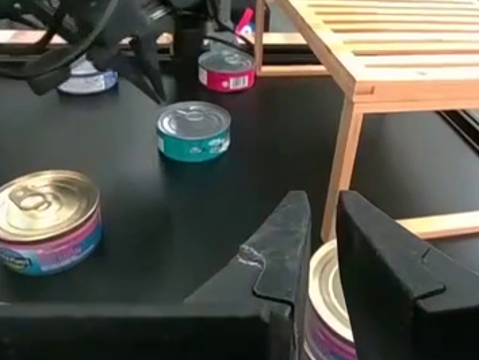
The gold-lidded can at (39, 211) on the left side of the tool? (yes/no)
yes
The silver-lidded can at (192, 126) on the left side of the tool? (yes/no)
yes
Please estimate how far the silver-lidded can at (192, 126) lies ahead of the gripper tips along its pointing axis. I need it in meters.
0.369 m
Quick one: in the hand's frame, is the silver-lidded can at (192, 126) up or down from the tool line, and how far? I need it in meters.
down: 0.105 m
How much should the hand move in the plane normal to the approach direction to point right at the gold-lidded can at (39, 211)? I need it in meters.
left: 0.208 m / down: 0.119 m
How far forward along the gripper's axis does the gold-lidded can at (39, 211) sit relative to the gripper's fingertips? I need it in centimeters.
20.4 cm
